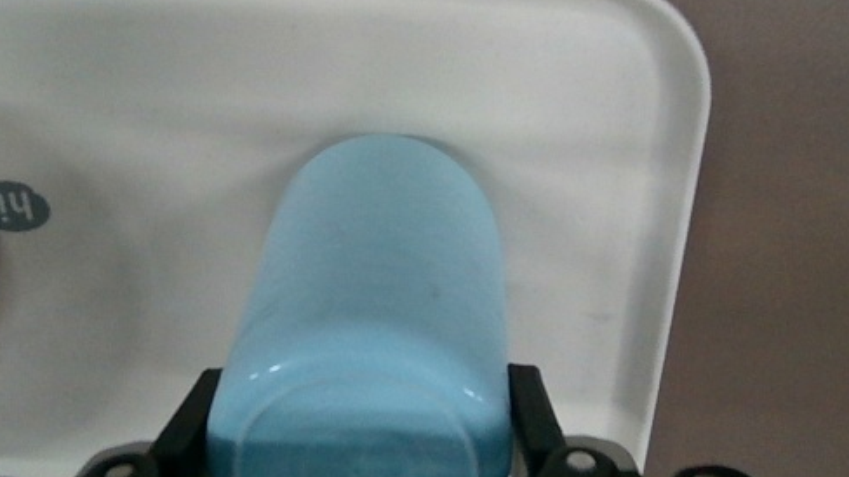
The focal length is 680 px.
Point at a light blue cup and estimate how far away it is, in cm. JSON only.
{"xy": [360, 420], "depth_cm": 11.8}
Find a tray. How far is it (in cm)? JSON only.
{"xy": [140, 94], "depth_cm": 19.0}
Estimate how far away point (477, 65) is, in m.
0.188
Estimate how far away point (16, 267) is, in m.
0.202
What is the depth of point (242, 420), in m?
0.118
